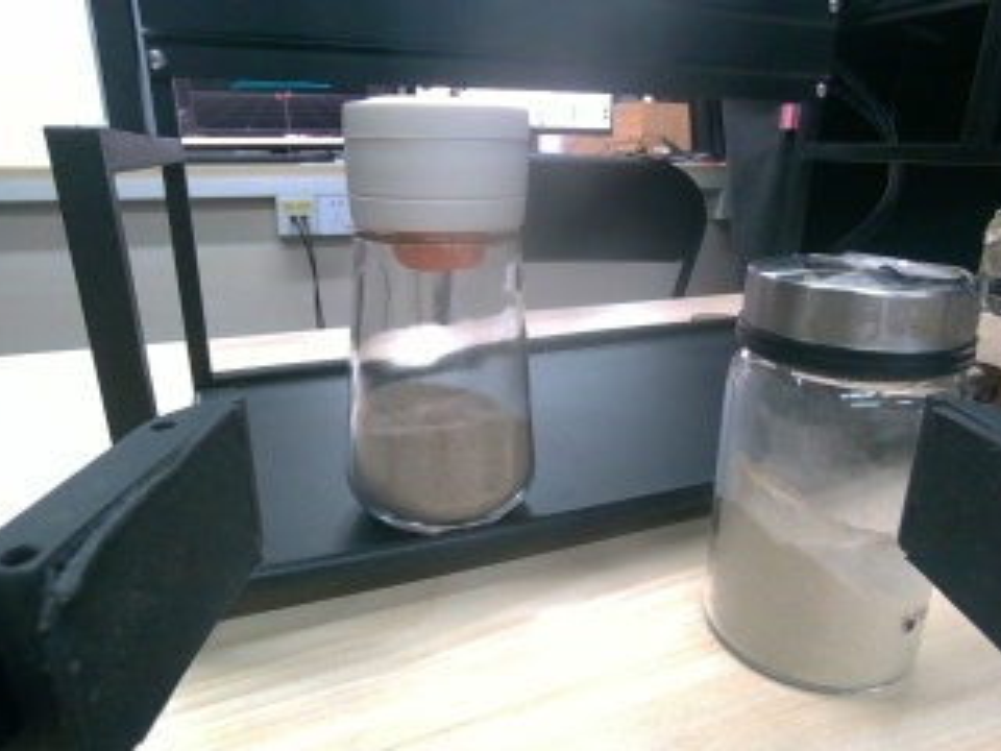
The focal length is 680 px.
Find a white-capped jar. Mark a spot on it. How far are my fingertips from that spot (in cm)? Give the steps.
Where the fingertips would meet: at (571, 422), depth ≈ 11.4 cm
White-capped jar: at (436, 314), depth ≈ 22.3 cm
Forward = object depth - fingertip depth = 22.3 - 11.4 = 10.9 cm
Right of the fingertips ≈ -3.5 cm
Down from the fingertips ≈ -2.8 cm
Straight-line distance = √(forward² + right² + down²) = √(10.9² + (-3.5)² + (-2.8)²) = 11.8 cm
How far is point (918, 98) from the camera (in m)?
1.67
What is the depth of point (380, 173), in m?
0.20
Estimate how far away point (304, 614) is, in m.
0.23
